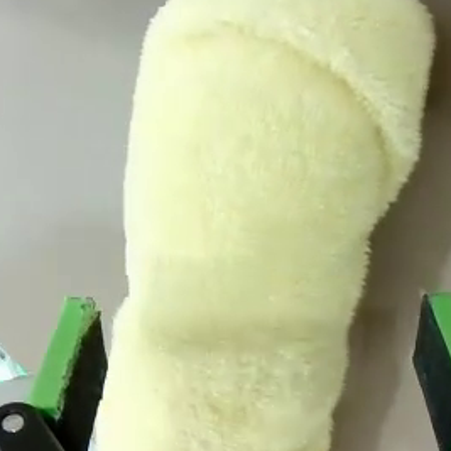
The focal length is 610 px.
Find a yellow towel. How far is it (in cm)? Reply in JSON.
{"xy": [264, 242], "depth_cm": 14.9}
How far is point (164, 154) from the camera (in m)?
0.150
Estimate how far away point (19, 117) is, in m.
0.327
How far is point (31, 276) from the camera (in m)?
0.335
